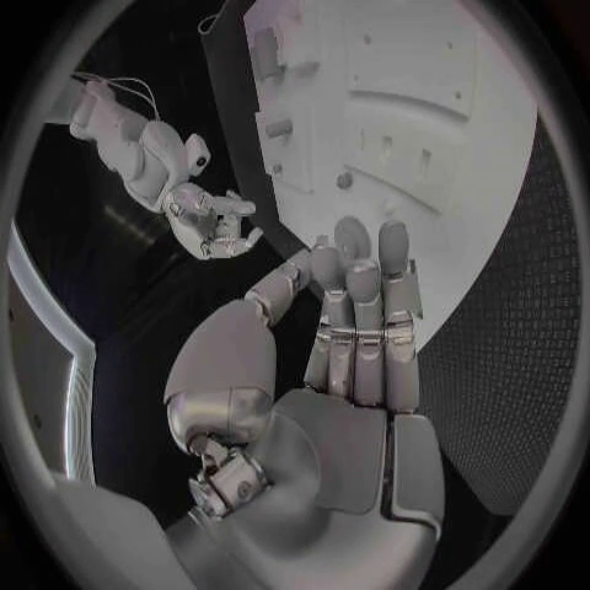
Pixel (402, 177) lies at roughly 11.9 cm from the camera.
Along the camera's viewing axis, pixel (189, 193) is 21.1 cm out.
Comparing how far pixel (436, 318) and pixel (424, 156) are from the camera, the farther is pixel (436, 318).
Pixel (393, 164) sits 11.9 cm from the camera.
